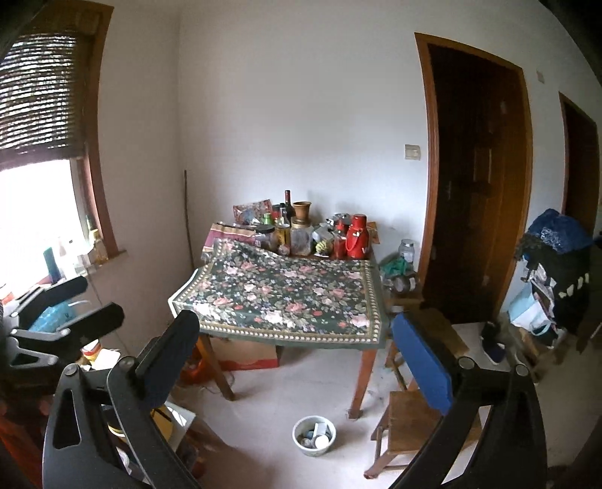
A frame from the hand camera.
From the lens, the surface at (382, 360) is about 4.1 feet away.
The distance from the surface at (323, 149) to the surface at (417, 210) is 2.1 feet.
The distance between the lens and the surface at (417, 210) is 3.9 feet.
The surface at (273, 301) has a depth from the camera of 2.5 feet.
The photo places the surface at (234, 148) at a depth of 4.1 feet.
In this image, the depth of the surface at (487, 189) is roughly 4.4 feet.
The depth at the surface at (323, 149) is 3.9 feet.
